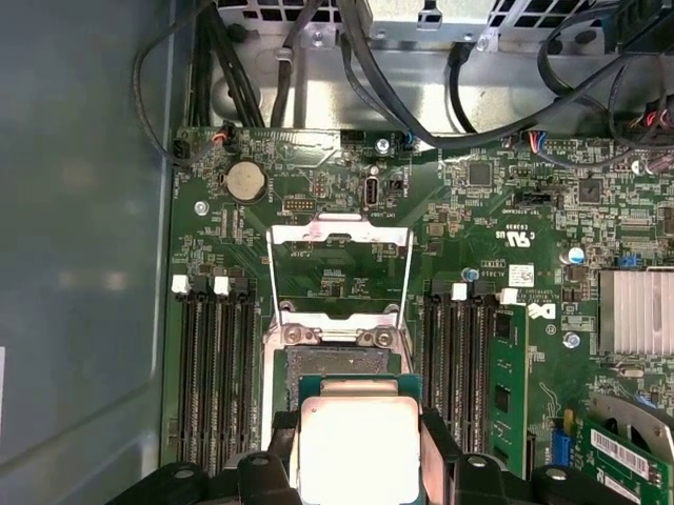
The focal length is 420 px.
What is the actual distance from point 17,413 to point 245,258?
118mm

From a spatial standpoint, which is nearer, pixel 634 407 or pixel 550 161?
pixel 634 407

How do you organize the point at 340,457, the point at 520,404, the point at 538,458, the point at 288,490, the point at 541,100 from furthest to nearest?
the point at 541,100
the point at 538,458
the point at 520,404
the point at 340,457
the point at 288,490

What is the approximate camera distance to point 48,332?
134 millimetres

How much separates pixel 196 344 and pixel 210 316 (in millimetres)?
17

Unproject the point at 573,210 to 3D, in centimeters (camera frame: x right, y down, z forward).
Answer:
(12.5, -2.4, 21.8)

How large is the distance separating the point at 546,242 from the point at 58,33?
0.742ft

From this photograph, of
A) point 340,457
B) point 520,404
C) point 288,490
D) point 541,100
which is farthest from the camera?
point 541,100

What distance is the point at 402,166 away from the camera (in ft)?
0.724

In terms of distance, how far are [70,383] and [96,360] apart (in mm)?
16

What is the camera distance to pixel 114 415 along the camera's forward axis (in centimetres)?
17.5

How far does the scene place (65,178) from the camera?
0.139m

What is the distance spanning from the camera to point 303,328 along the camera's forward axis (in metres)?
0.212

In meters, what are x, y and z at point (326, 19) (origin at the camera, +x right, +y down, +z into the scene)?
(-0.004, -0.130, 0.228)

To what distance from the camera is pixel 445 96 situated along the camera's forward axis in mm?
236

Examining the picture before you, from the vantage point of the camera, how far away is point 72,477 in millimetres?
149

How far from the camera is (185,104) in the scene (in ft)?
0.772

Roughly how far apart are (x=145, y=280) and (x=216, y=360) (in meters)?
0.053

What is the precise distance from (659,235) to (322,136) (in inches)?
7.27

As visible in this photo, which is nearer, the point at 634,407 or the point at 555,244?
the point at 634,407

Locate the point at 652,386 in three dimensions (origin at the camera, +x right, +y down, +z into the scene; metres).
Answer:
(0.164, 0.067, 0.213)

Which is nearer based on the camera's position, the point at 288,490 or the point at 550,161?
the point at 288,490

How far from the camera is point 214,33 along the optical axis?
0.230m
